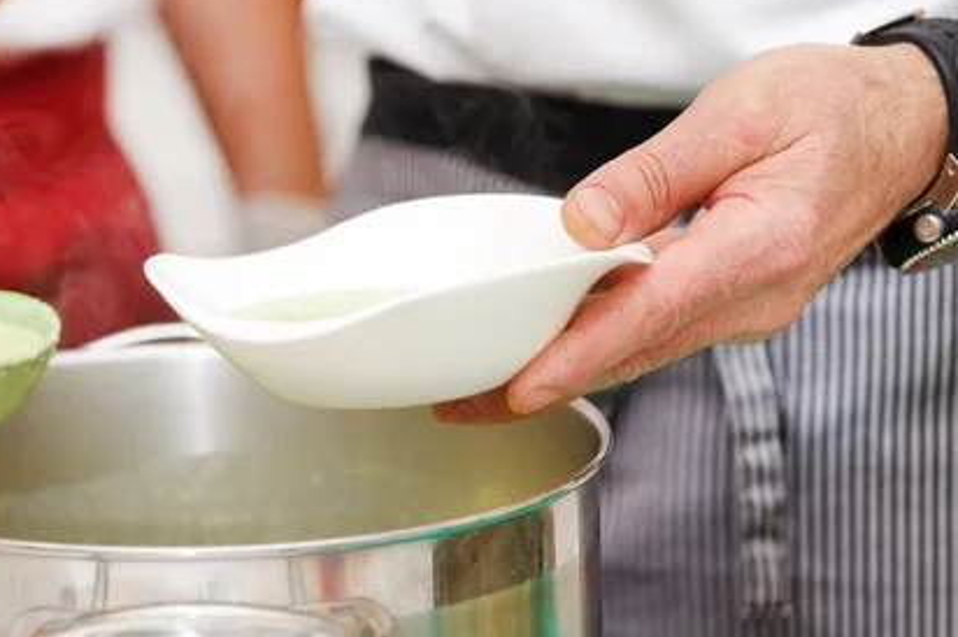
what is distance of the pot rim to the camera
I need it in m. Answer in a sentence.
From the viewpoint of this photo, the pot rim is 0.75 m away.
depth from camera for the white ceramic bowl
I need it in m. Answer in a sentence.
The range from the camera to the white ceramic bowl is 0.83 m.
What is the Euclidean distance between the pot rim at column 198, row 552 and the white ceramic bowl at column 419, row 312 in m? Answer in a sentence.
The Euclidean distance from the pot rim at column 198, row 552 to the white ceramic bowl at column 419, row 312 measures 0.13 m.
